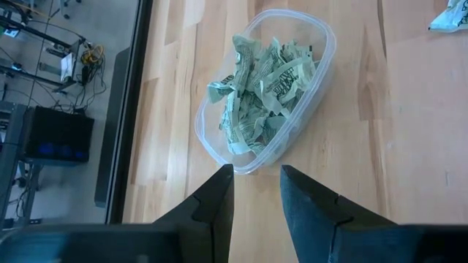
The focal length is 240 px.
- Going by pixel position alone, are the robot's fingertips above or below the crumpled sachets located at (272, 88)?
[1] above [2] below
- 2
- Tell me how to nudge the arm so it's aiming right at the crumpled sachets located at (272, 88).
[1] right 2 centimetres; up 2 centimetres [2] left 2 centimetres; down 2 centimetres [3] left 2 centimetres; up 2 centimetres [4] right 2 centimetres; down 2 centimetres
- 1
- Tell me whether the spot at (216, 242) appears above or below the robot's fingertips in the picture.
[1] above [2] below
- 2
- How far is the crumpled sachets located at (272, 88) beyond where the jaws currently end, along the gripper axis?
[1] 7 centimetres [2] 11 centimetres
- 2
